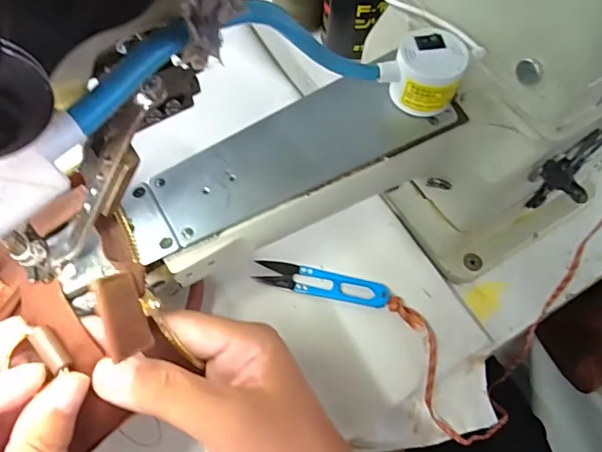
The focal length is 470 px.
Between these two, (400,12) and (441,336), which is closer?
(400,12)

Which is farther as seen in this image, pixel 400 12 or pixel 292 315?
pixel 292 315

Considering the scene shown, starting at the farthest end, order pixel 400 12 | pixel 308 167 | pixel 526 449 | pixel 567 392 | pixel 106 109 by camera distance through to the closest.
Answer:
pixel 567 392 > pixel 526 449 > pixel 400 12 > pixel 308 167 > pixel 106 109

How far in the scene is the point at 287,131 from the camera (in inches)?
9.91

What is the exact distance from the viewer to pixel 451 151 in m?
0.284

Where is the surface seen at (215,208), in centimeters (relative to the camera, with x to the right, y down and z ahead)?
(-4.3, -0.9, 23.6)

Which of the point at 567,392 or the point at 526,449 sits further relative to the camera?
the point at 567,392

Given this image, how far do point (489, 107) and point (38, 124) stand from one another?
239mm

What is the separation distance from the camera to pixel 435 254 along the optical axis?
382 mm

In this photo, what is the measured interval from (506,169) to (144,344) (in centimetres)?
22.4

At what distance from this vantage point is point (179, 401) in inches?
7.86

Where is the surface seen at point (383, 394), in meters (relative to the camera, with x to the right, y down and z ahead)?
(0.057, 0.117, 0.327)

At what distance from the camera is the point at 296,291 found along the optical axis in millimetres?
356

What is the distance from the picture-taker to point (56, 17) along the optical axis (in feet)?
0.281

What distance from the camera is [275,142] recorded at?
0.250 meters

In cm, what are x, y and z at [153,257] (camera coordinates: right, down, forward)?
(-7.0, 1.5, 22.5)

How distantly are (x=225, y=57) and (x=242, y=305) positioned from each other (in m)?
0.227

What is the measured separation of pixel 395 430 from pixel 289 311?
0.113 meters

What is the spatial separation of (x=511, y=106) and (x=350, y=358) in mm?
194

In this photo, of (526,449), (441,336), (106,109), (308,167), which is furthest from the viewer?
(526,449)

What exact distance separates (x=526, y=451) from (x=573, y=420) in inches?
6.46

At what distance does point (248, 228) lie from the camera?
24.0cm

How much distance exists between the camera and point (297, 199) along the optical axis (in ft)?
0.806
